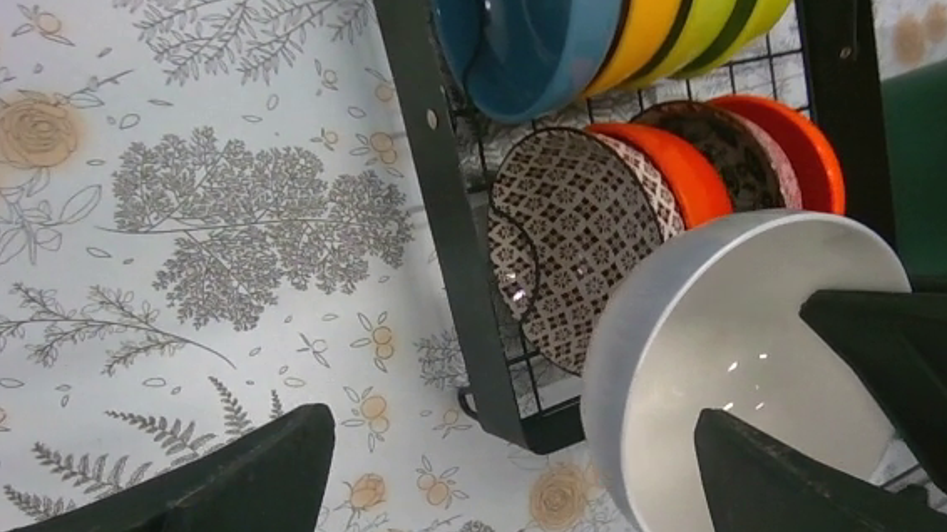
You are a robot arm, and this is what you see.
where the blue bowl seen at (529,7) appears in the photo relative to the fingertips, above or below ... Above.
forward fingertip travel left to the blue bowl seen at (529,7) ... 239 mm.
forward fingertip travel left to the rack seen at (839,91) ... 301 mm.
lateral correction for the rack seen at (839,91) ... Right.
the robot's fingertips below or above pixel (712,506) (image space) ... Above.
